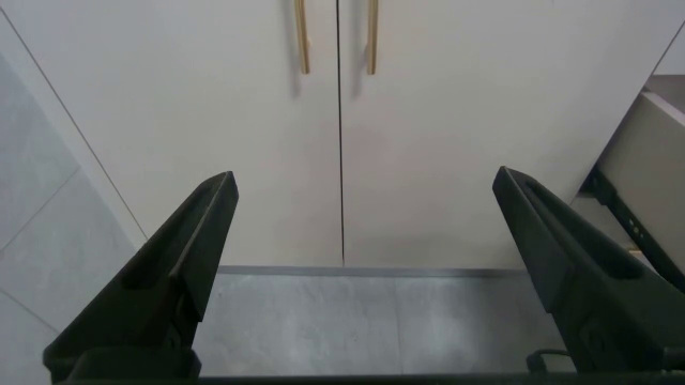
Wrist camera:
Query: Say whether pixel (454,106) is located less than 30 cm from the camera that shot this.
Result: Nope.
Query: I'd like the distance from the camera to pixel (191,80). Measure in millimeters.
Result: About 425 mm.
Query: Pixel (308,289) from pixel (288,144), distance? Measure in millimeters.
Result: About 438 mm.
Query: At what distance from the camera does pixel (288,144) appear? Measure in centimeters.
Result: About 50 cm.
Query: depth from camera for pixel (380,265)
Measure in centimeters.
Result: About 73 cm.
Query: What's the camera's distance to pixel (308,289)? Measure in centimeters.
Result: About 82 cm.
